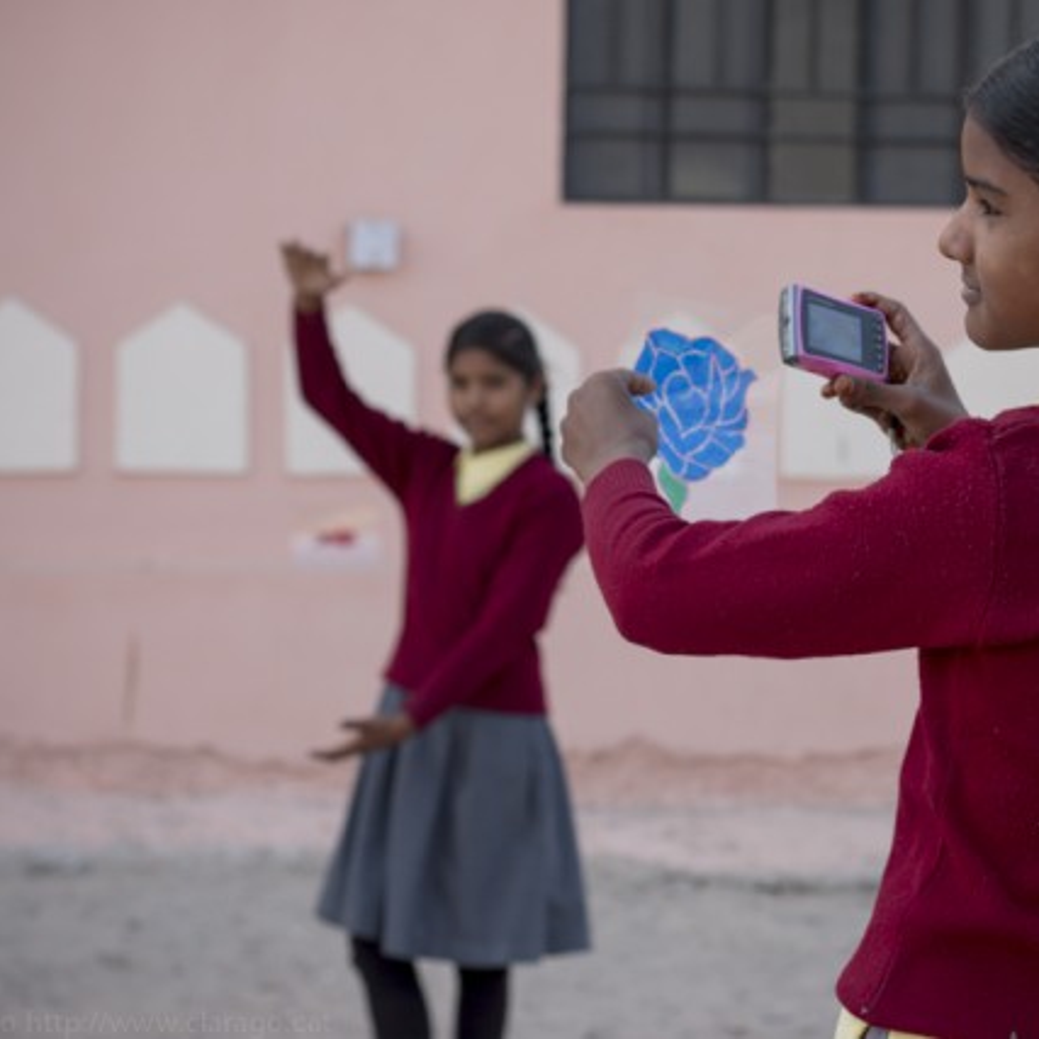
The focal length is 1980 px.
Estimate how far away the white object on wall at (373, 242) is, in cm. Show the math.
Opposite edges: (346, 245), (401, 245)
Physical span ≈ 14.0 cm
Span in the image = 401 - 346 = 55 px
Depth = focal length × physical span / span in the image = 1980 × 14.0 / 55 = 504.0 cm
